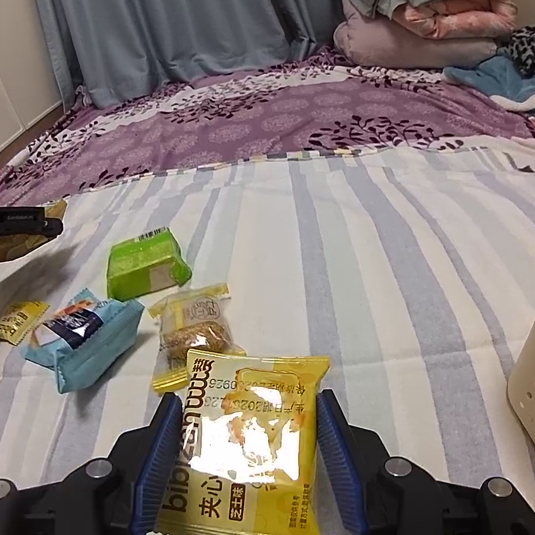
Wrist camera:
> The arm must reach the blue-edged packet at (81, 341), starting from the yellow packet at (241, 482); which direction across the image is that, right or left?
Left
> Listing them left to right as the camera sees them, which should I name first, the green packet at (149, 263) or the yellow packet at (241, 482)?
The green packet
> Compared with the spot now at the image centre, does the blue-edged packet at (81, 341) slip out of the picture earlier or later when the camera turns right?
Earlier
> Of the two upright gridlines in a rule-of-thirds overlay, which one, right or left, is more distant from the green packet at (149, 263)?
Right
